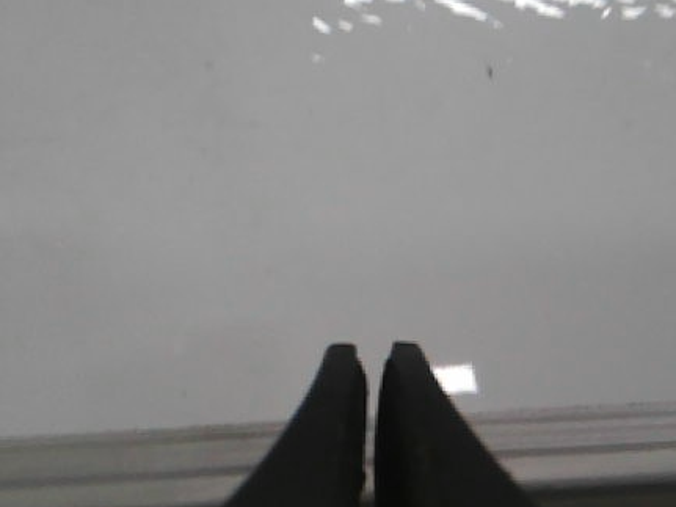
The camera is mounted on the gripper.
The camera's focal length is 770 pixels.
Please report the distance between the lens and the surface at column 38, row 182.
Answer:
The z-distance from the camera to the surface at column 38, row 182 is 19.1 centimeters.
Length of the straight line joining the surface at column 239, row 446 and the surface at column 221, row 364?
Answer:
The surface at column 239, row 446 and the surface at column 221, row 364 sit about 1.9 centimeters from each other.
How far is the surface at column 673, row 57 from where the picture was taken?
Answer:
The surface at column 673, row 57 is at a depth of 20.8 centimeters.
Where along the depth axis is the surface at column 339, row 167, counting from the camera?
Answer:
The surface at column 339, row 167 sits 19.7 centimeters from the camera.
What's the as-the-crow-flies distance from the surface at column 673, row 57 to the surface at column 38, row 182?
Answer:
Taking depth into account, the surface at column 673, row 57 and the surface at column 38, row 182 are 17.0 centimeters apart.
